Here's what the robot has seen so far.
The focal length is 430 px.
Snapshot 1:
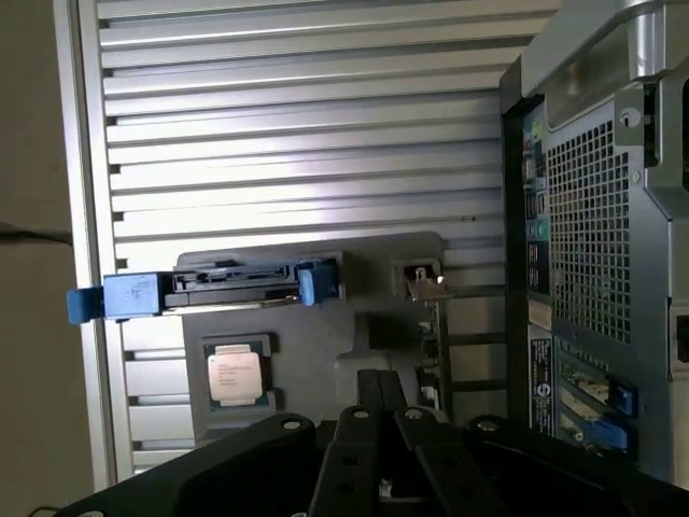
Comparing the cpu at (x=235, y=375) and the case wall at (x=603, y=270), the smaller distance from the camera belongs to the case wall.
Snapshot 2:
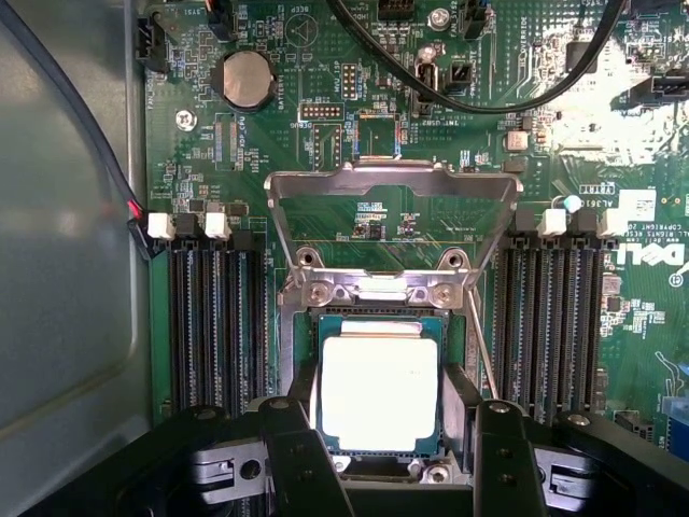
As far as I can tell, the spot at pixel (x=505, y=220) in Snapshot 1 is 318 mm from the camera.
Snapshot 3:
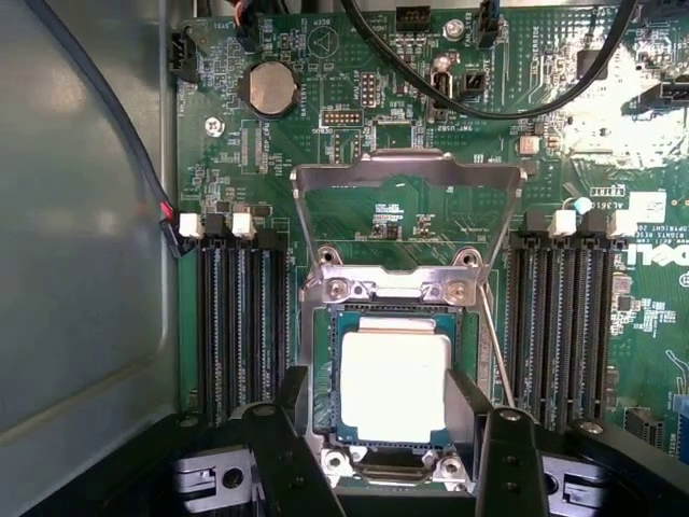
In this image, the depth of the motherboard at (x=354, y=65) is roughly 169 mm.
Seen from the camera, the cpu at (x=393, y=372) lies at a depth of 166 mm.
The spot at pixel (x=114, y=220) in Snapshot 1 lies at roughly 346 mm from the camera.
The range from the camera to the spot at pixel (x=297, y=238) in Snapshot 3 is 176 mm.
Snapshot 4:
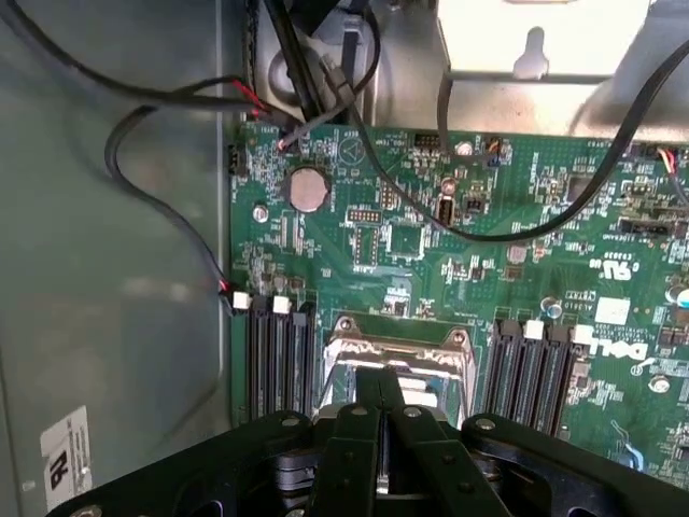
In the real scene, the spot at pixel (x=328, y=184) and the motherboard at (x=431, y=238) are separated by 55 mm, point to point.
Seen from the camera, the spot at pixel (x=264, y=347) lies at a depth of 227 mm.
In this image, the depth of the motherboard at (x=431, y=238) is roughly 203 mm.
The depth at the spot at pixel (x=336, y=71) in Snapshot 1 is 333 mm.
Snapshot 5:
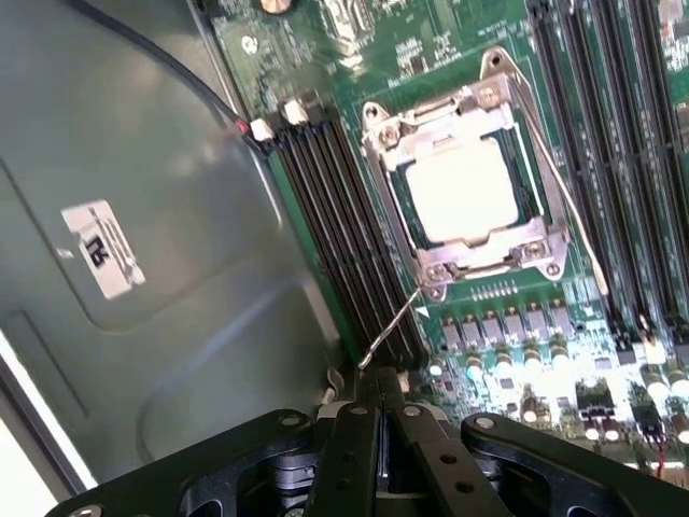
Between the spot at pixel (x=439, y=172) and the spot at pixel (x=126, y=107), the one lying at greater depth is the spot at pixel (x=439, y=172).
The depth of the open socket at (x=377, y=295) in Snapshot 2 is 159 mm.
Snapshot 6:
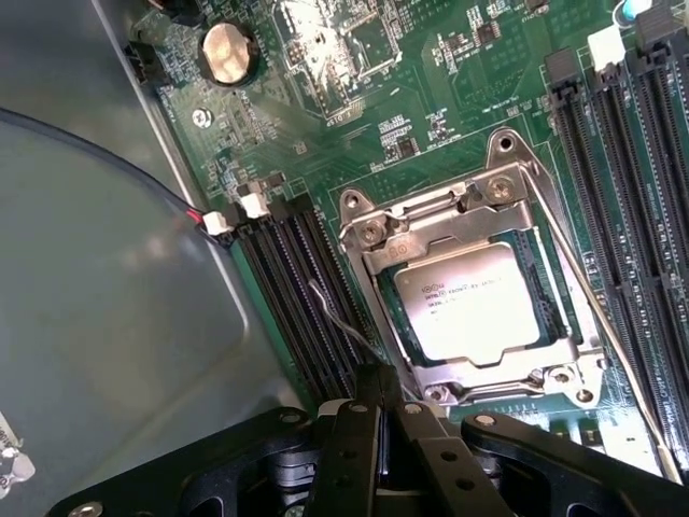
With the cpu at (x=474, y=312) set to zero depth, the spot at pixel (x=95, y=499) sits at -77 mm.
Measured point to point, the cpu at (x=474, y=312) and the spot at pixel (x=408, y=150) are 62 mm apart.
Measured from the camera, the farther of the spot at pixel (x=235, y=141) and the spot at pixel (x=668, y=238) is the spot at pixel (x=235, y=141).
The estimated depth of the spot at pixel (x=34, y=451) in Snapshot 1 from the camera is 1141 mm.
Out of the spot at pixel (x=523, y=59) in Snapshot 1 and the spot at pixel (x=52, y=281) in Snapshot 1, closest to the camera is the spot at pixel (x=523, y=59) in Snapshot 1.
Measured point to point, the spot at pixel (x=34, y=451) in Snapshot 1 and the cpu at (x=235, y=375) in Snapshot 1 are 1194 mm apart.
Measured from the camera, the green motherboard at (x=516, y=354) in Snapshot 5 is 219 mm away.
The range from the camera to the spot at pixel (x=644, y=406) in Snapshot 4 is 203 mm.
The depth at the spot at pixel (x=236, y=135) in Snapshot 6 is 170 mm.
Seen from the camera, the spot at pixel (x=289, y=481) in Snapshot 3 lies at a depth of 76 mm.
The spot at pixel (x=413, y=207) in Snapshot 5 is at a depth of 208 mm.
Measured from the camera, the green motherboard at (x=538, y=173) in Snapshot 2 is 159 mm away.
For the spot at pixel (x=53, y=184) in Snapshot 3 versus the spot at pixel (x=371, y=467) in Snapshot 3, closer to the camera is the spot at pixel (x=53, y=184) in Snapshot 3.
